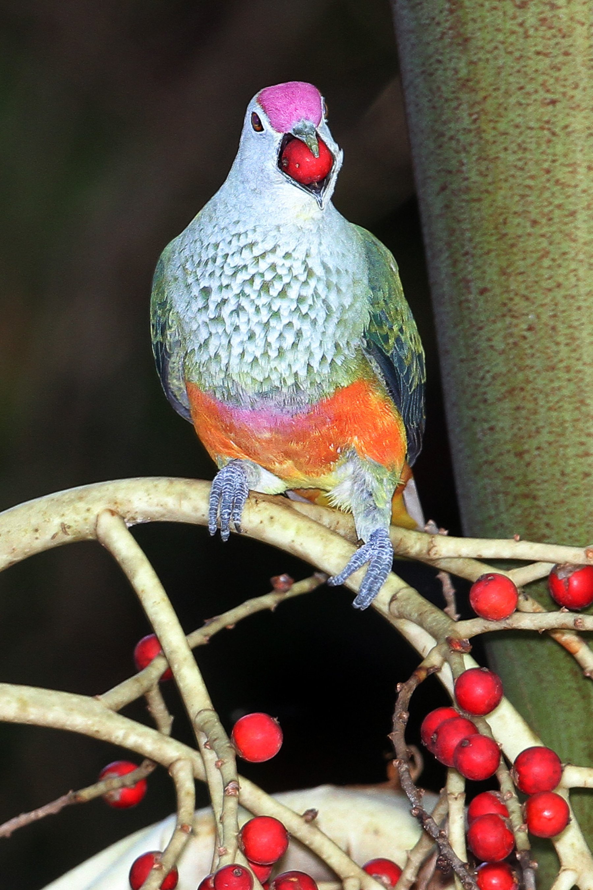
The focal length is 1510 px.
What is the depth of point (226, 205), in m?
0.41
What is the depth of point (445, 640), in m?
0.33
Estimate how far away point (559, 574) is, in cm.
35.9
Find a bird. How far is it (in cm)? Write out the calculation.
Pixel: (293, 337)
Endpoints: (250, 102), (360, 608)
Span in pixels = sqrt((360 - 250)^2 + (608 - 102)^2) = 518 px
Real span: about 14.3 cm
Depth = focal length * real span / span in pixels = 1510 * 14.3 / 518 = 41.7 cm
